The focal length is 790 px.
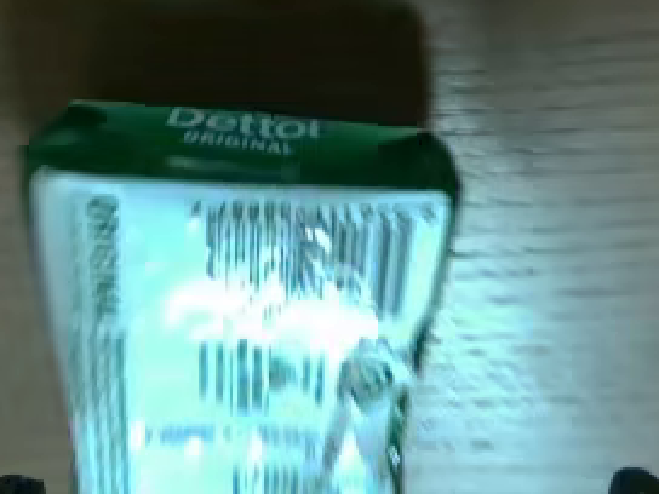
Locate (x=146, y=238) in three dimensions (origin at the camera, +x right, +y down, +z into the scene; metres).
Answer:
(-0.022, -0.001, 0.095)

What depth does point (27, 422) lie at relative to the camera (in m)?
0.148

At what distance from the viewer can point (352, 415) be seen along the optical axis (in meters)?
0.111

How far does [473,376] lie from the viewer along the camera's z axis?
5.65 inches

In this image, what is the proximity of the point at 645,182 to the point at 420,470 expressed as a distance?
70 millimetres

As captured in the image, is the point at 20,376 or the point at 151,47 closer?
the point at 151,47

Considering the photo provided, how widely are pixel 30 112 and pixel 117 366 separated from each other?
0.135 ft

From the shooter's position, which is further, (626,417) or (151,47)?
(626,417)

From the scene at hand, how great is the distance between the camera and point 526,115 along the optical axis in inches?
4.64

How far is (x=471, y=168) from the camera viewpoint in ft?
0.401

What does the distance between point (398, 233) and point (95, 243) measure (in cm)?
3.7

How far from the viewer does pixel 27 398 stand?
145mm

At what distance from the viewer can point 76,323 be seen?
0.102 m

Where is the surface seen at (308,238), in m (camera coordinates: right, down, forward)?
(-0.003, -0.001, 0.096)

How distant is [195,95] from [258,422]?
48 millimetres

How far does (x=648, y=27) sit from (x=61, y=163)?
0.082 m

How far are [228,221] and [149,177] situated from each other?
0.011m

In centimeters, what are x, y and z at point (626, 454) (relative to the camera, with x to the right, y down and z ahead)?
(5.7, 4.0, 15.4)

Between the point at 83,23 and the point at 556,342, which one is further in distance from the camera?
the point at 556,342

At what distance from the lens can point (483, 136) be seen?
0.120 metres

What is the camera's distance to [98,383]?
0.350 ft
